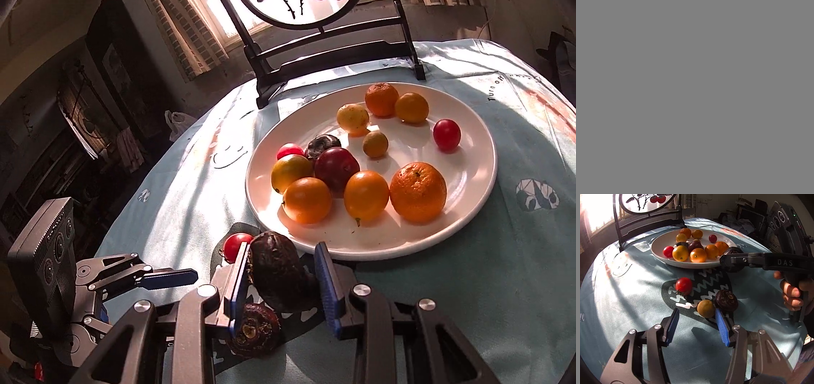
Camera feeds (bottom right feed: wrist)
open gripper how much for the small yellow-brown round fruit at column 706, row 308? Use inches.
Just about 1 in.
distance from camera to the small yellow-brown round fruit at column 706, row 308? Use inches.
Roughly 5 in from the viewpoint.
Taking depth into account, what's the distance between the dark wrinkled fruit at column 726, row 300 and the teal-clothed desk at column 623, row 305? Use inches.
8 in
How far does the camera sit from the dark wrinkled fruit at column 726, row 300? Use inches.
Around 5 in.
